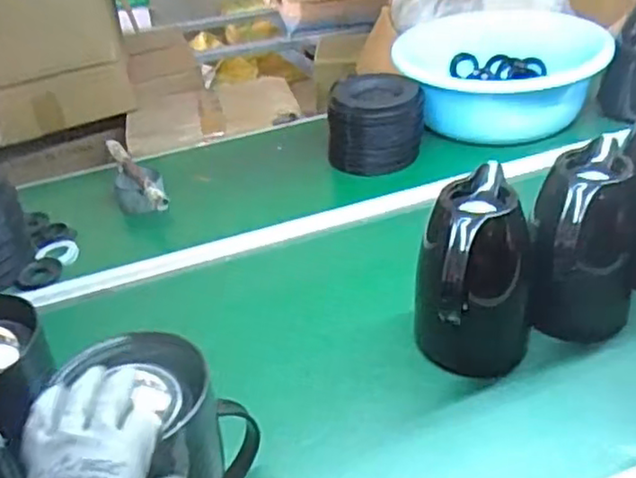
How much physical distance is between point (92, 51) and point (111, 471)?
4.594 ft

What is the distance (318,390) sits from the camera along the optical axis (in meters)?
0.73

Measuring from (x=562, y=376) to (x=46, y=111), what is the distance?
4.508 feet

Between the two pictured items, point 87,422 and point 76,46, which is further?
point 76,46

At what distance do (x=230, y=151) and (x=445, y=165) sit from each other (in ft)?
1.29

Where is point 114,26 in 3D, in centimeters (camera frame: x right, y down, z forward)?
(-49.5, -51.6, 162.9)

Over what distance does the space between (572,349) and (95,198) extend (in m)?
0.77

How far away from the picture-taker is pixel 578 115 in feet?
3.91

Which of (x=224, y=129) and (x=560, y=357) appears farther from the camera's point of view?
(x=224, y=129)

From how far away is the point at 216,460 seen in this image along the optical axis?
0.58 metres

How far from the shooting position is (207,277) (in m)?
0.90

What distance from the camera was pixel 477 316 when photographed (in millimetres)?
684

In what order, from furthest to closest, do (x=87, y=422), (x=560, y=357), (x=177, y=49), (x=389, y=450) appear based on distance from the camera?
1. (x=177, y=49)
2. (x=560, y=357)
3. (x=389, y=450)
4. (x=87, y=422)

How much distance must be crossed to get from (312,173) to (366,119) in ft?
0.55

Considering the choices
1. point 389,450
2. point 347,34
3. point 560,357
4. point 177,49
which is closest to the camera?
point 389,450

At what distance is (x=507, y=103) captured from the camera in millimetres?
1192

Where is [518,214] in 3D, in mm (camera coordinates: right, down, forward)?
(204, -25, 682)

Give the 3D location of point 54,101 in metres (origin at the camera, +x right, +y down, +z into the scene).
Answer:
(-0.639, -0.334, 1.626)

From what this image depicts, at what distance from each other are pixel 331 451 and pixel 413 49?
936 mm

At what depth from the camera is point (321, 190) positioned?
47.86 inches

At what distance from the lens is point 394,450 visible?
0.66 metres

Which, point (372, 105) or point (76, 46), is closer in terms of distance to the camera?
point (372, 105)

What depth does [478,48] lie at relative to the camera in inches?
53.87
